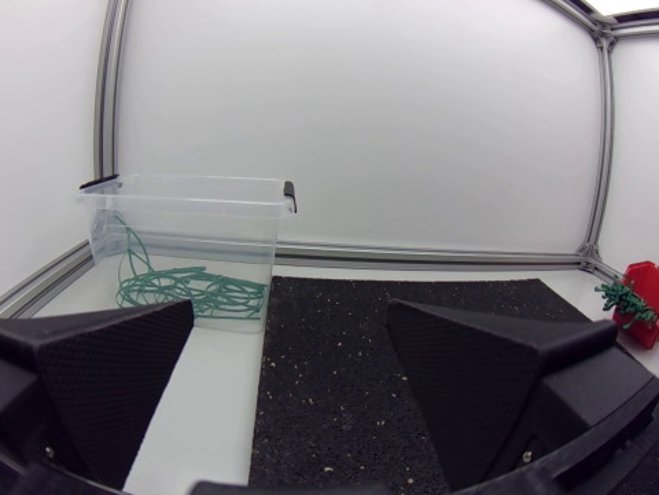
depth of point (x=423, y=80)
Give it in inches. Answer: 22.3 inches
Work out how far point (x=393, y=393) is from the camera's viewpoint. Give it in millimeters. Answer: 294 millimeters
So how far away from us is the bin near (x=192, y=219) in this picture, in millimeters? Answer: 309 millimeters
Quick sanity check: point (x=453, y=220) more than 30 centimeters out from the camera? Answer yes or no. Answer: yes
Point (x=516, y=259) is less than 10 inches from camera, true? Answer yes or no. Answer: no
